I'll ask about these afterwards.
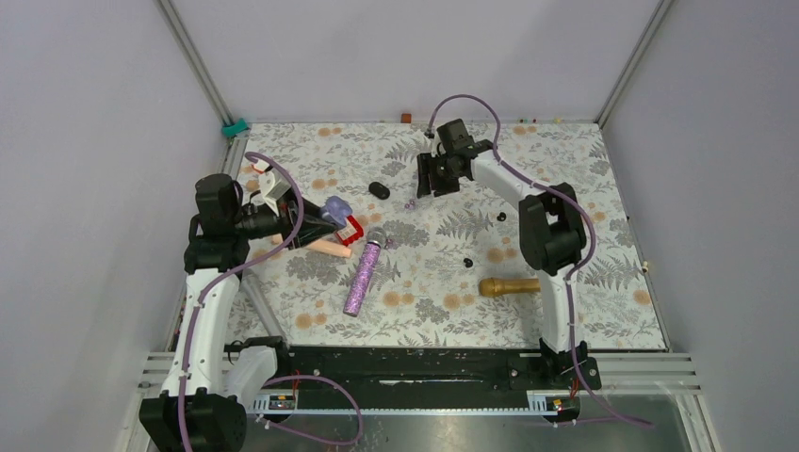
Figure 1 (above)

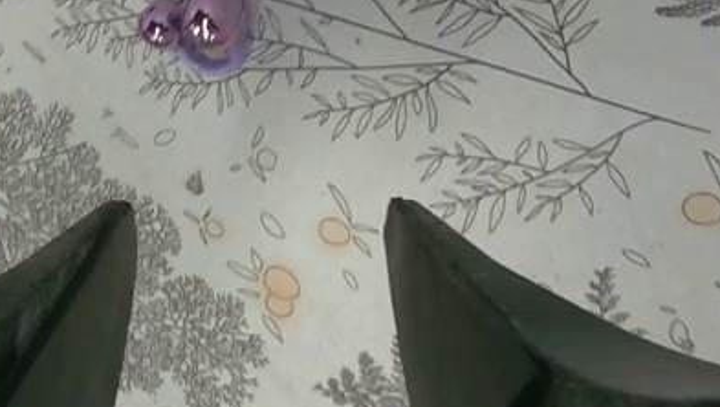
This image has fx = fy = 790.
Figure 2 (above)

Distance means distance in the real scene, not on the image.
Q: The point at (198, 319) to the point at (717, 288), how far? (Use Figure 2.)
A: ~13.9 centimetres.
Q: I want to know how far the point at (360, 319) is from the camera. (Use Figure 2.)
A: ~22.6 centimetres.
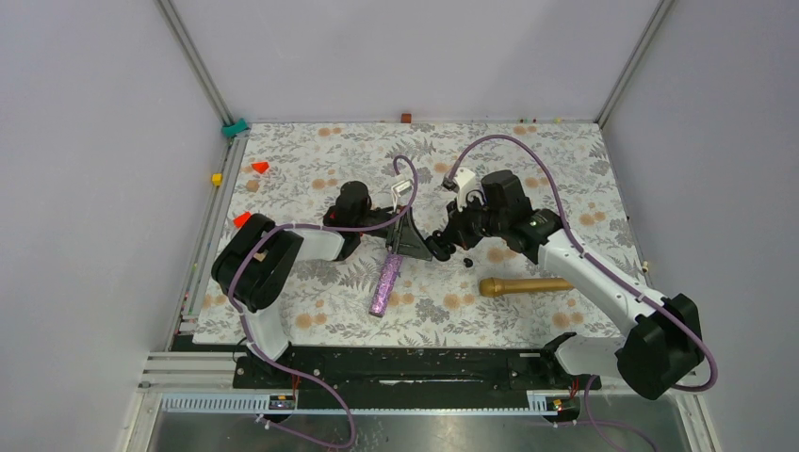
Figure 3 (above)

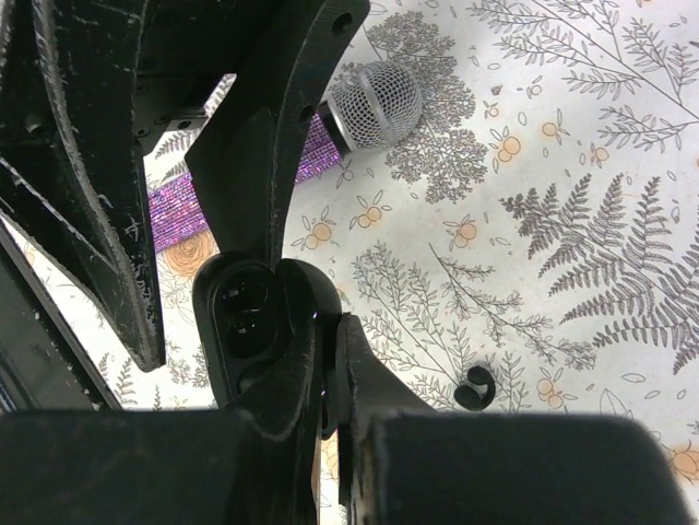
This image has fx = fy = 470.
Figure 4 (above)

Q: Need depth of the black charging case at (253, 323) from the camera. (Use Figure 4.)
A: ~14.9 centimetres.
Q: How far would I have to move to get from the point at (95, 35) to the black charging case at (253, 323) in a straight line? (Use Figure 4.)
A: ~8.8 centimetres.
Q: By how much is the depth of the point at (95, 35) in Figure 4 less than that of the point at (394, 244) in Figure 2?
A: 4.5 centimetres.
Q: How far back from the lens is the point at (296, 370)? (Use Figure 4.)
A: ~9.6 centimetres.
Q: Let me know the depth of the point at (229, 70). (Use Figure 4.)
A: ~15.7 centimetres.
